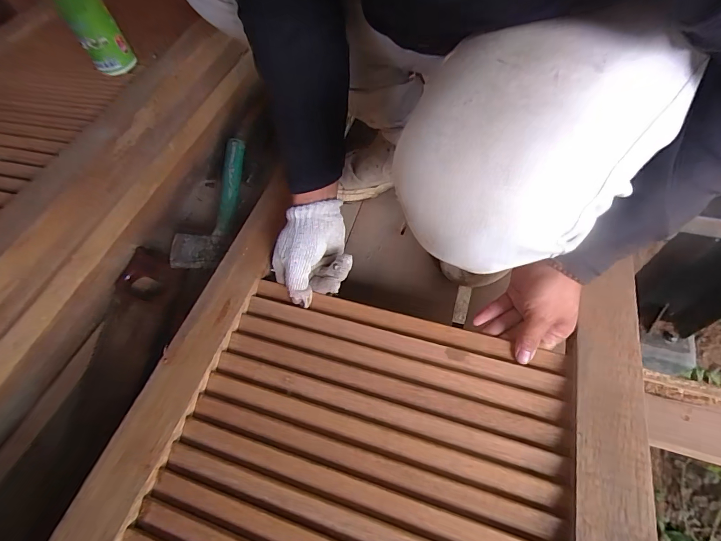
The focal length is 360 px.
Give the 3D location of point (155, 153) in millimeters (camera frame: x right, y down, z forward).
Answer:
(-328, -186, 584)

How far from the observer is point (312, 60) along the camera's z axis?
40.1 cm

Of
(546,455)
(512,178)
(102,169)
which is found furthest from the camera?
(102,169)

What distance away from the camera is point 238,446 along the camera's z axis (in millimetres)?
376

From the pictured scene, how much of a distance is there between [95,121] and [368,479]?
62.6 centimetres

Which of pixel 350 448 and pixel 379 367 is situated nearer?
pixel 350 448

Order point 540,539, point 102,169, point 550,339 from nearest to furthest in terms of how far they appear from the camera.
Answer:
point 540,539, point 550,339, point 102,169

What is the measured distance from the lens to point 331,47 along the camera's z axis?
0.403 metres

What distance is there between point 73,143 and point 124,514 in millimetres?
498

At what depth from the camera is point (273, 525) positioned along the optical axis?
1.092 ft

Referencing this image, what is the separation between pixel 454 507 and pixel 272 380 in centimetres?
22.0

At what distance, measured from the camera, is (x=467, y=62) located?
219mm

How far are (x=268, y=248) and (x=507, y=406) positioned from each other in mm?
350

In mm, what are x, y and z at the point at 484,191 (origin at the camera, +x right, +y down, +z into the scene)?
(66, -42, 191)

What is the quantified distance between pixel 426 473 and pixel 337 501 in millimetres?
88

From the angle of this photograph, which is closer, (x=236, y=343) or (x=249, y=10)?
(x=249, y=10)

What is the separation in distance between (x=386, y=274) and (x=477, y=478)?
0.964ft

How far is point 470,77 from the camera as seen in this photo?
20.5 centimetres

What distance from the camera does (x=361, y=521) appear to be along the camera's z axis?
32.6 cm

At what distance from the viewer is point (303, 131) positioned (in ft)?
1.392

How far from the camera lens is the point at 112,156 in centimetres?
50.7

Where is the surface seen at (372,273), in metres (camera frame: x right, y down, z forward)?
(0.019, 0.004, 0.555)

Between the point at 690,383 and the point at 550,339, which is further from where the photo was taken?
the point at 690,383
